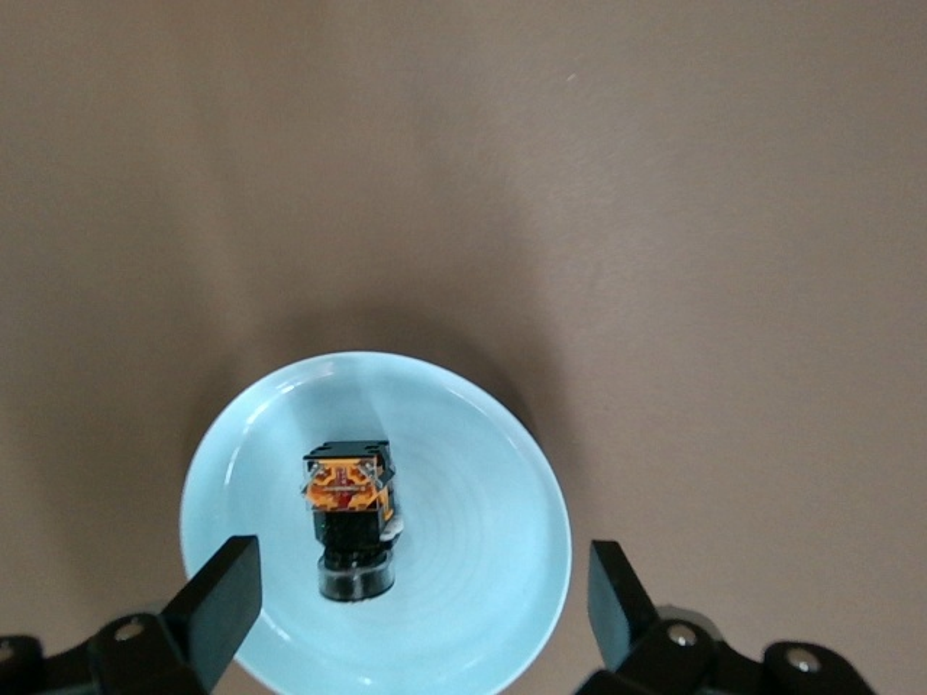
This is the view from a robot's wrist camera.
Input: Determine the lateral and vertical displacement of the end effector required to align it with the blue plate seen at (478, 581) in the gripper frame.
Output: right by 0.7 inches, then down by 2.6 inches
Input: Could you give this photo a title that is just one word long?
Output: Switch
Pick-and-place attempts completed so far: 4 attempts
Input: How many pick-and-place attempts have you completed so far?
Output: I have completed 4 pick-and-place attempts so far.
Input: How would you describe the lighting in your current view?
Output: The lighting is soft and a bit dim, with broad shadows across the upper left.
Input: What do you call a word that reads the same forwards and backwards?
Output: A palindrome
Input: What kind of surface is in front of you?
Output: It's a plain, smooth brown surface.
